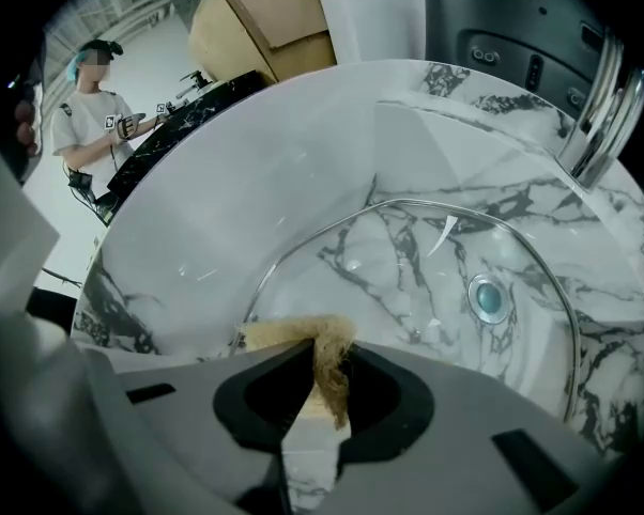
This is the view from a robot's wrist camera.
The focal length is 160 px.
distance from camera to point column 221, row 217?

9.4 cm.

Where along the depth axis is the marble sink seen at column 229, row 200, counting from the camera?

9.1 cm.

Identify the one closer to the camera: point column 307, row 225 or point column 287, row 208.

Point column 287, row 208.

In this picture, how far from the camera is point column 342, row 300?

16.7 cm.

